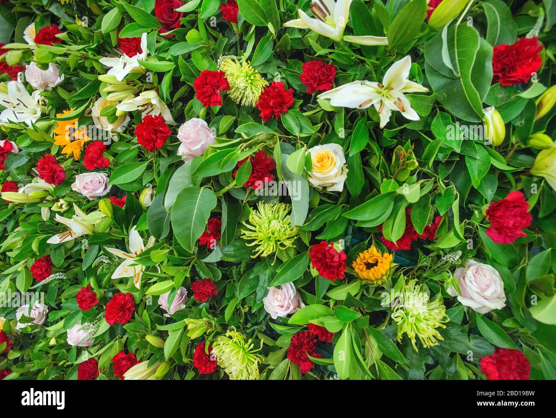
(1) Which is the closer of the two, the green spider chrysanthemum at (x=419, y=316) or the yellow sunflower at (x=70, y=135)?
Options: the yellow sunflower | the green spider chrysanthemum
Solution: the green spider chrysanthemum
(2) Tell me the distance between the green spider chrysanthemum at (x=419, y=316) and the pink rose at (x=283, y=301).
Options: 39.8 cm | 19.3 cm | 27.7 cm | 13.4 cm
Solution: 19.3 cm
(3) Estimate the red carnation at (x=508, y=218)'s real width, not how big it looks in the image.
Options: 6.6 cm | 3.2 cm | 13.4 cm
Solution: 6.6 cm
(4) Of the white rose at (x=479, y=287) and the pink rose at (x=283, y=301), which lies nearer to the camera?
Options: the pink rose | the white rose
Solution: the white rose
(5) How long is the yellow sunflower at (x=70, y=135), as best you can tell?
Options: 9.1 cm | 14.2 cm | 34.8 cm | 22.2 cm
Solution: 9.1 cm
(6) How far would I have to move to get from the red carnation at (x=508, y=218) to the white rose at (x=479, y=287) in a straight line?
Options: 10.1 cm | 5.5 cm
Solution: 10.1 cm
(7) What width must the gripper clear to close on the pink rose at (x=283, y=301)?
Options: 2.7 cm | 5.7 cm
Solution: 5.7 cm
(8) Judging by the image, how wide do you think the green spider chrysanthemum at (x=419, y=316) is?
Options: 18.8 cm | 9.0 cm
Solution: 9.0 cm
